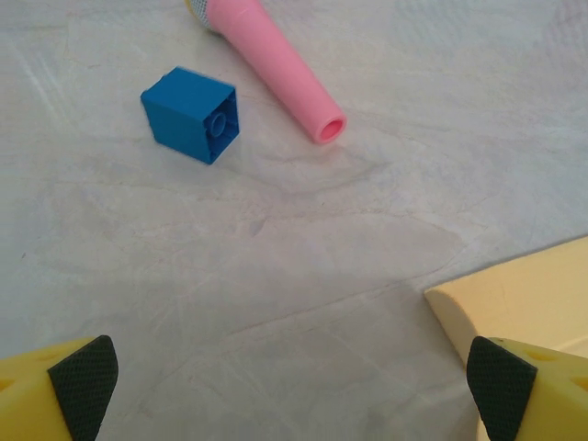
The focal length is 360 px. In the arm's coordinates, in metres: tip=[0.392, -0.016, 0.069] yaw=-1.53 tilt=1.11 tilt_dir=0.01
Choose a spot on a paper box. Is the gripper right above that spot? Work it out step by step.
Paper box: at (514, 303)
Where the gripper would land: (283, 400)
Offset right in the picture ≈ 0.099 m
Offset up in the picture ≈ 0.036 m
Picture right, in the arm's axes = (cos(yaw), sin(yaw)) = (cos(-1.53), sin(-1.53)) = (0.041, -0.999)
Picture up, in the arm's axes = (-sin(yaw), cos(yaw)) = (0.999, 0.041)
Move = offset right × picture right + offset up × picture up = 0.099 × (0.041, -0.999) + 0.036 × (0.999, 0.041) = (0.040, -0.097) m
Target = tip + move = (0.392, -0.016) + (0.040, -0.097) = (0.432, -0.113) m
Distance to move = √(0.040² + (-0.097)²) = 0.105 m
Lined up (within 0.02 m)? 0.105 ≥ 0.02, so no
